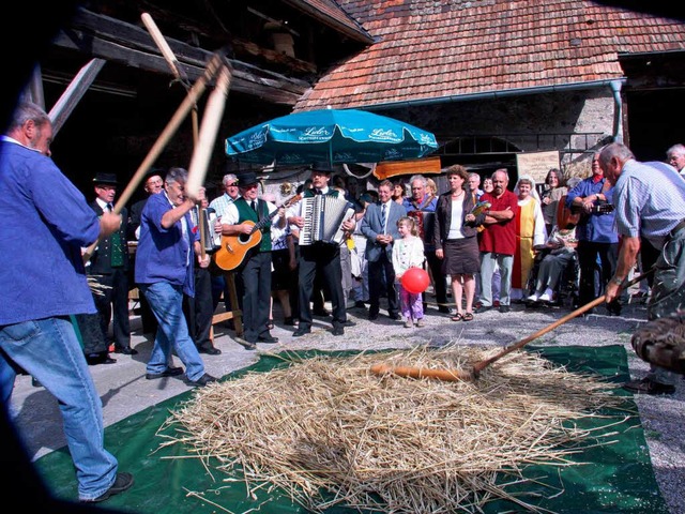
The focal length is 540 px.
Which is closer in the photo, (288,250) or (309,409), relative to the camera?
(309,409)

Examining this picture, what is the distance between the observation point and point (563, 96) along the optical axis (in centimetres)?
1049

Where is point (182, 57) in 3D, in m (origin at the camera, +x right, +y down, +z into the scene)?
(-2.51, -3.13, 8.44)

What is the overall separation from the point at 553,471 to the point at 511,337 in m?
3.09

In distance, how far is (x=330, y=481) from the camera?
9.79ft

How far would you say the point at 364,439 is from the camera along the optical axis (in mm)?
3266

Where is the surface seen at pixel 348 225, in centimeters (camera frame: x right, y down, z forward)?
(8, -41, 693)

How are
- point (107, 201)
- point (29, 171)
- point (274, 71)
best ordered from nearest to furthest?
point (29, 171)
point (107, 201)
point (274, 71)

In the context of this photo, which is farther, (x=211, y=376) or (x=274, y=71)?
(x=274, y=71)

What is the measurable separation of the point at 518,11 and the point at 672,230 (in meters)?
9.34

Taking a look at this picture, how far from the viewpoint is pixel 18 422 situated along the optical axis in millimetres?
4254

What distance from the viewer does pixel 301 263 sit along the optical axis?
22.6ft

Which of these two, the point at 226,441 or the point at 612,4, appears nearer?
the point at 612,4

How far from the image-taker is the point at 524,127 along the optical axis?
10867 millimetres

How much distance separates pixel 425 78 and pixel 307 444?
9.45m

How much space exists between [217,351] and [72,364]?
3.30 m

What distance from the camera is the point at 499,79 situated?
10.5 metres

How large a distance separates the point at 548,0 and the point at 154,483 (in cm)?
1210

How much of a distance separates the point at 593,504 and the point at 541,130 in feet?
30.5

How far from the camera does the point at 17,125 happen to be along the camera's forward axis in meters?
2.84

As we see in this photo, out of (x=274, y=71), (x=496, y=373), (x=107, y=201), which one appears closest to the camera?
(x=496, y=373)

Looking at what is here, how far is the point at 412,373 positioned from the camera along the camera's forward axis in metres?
4.12

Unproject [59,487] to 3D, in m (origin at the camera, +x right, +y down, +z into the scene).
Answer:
(-1.67, 1.36, 3.17)
